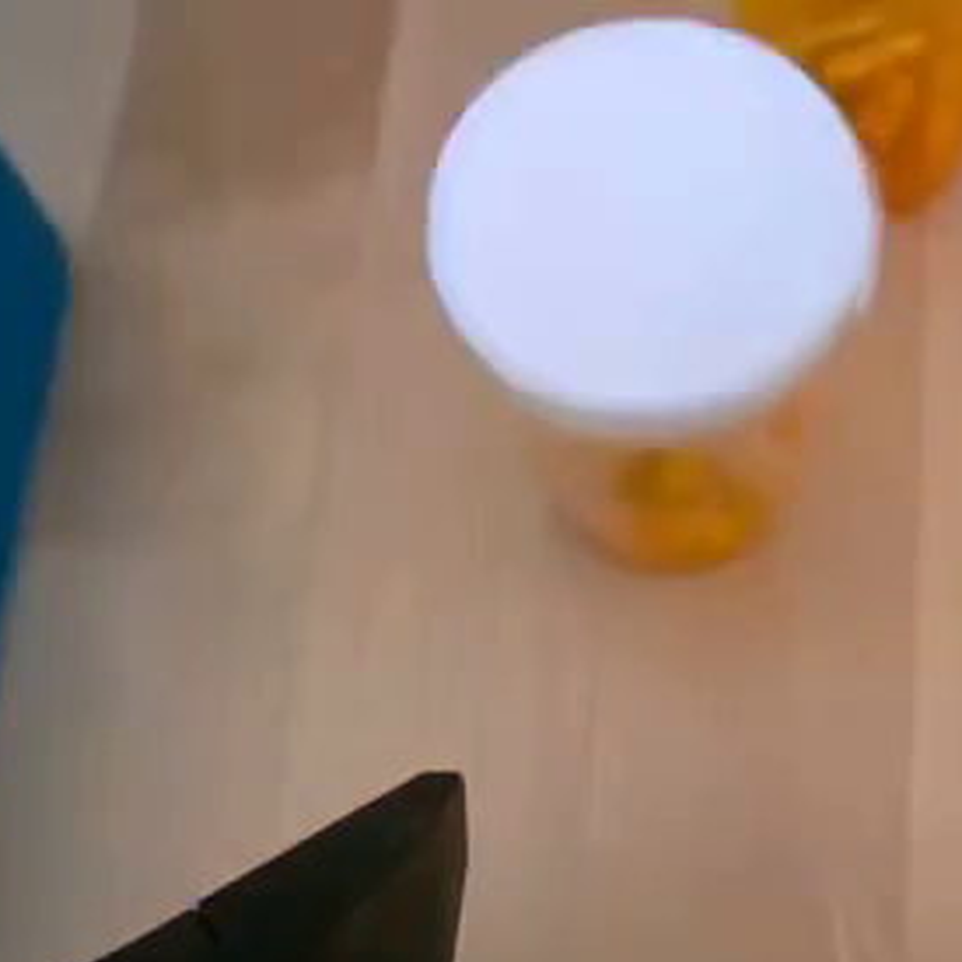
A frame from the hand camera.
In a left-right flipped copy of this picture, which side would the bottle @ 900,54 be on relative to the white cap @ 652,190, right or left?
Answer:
left
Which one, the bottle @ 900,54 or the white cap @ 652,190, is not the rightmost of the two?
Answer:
the white cap
